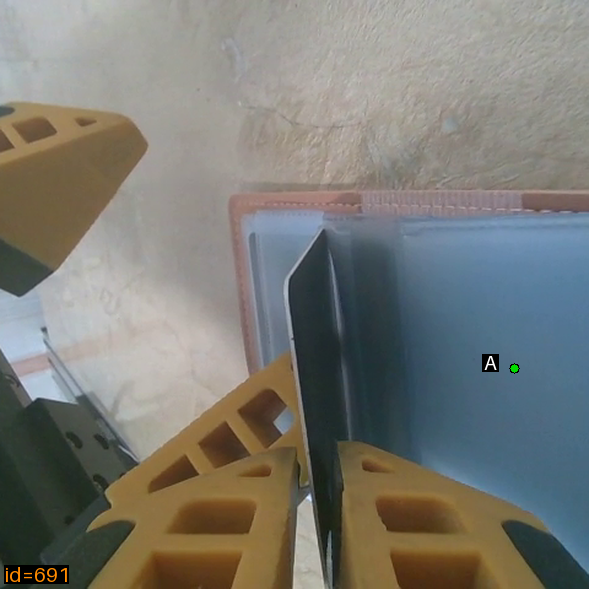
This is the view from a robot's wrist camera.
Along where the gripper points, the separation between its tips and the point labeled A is 1 centimetre.
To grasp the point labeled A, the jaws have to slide right.
